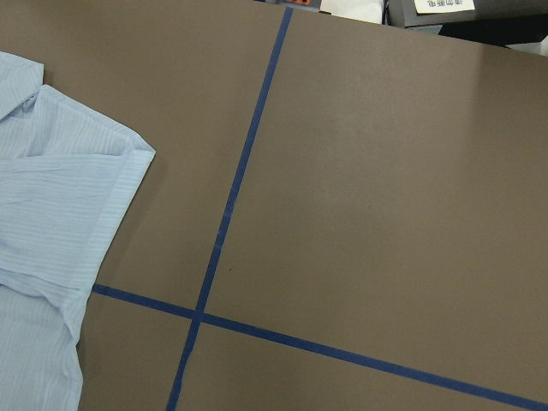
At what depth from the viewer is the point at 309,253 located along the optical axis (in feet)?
1.457

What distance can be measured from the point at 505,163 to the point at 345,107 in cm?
19.6

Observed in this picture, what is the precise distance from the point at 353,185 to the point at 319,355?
7.55 inches

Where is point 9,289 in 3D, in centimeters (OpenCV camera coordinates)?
(-30.0, 9.7, 44.6)

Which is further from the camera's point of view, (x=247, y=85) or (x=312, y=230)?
(x=247, y=85)

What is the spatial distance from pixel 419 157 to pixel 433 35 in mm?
164

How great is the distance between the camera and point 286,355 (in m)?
0.420

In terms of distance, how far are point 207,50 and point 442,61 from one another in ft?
0.968

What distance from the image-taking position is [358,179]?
1.514 ft

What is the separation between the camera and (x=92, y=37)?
520 millimetres

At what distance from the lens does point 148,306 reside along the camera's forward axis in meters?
0.438

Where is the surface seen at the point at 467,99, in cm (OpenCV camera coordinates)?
(23.2, -12.6, 47.8)

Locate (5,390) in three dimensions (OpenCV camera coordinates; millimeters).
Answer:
(-290, 201, 423)

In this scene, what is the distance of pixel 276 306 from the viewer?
1.418 ft

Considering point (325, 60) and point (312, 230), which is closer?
point (312, 230)

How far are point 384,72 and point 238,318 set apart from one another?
0.342 metres

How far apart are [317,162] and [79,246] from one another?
290mm

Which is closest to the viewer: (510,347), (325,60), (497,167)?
(510,347)

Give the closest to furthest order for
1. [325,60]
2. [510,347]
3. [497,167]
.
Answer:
[510,347]
[497,167]
[325,60]

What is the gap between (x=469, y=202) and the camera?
1.476 ft

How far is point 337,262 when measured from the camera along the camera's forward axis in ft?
1.445

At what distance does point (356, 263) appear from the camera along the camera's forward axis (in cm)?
43.9
